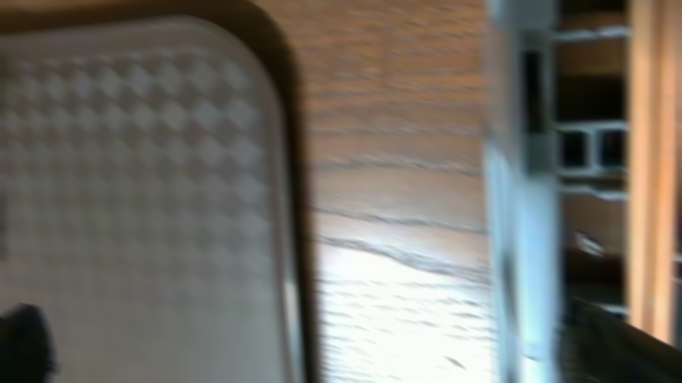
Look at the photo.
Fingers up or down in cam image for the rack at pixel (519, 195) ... up
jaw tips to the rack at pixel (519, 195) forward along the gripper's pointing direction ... 21 millimetres
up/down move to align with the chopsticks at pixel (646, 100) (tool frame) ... 24 millimetres up
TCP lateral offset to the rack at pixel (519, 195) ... 46 millimetres to the right
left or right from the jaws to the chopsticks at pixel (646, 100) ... right
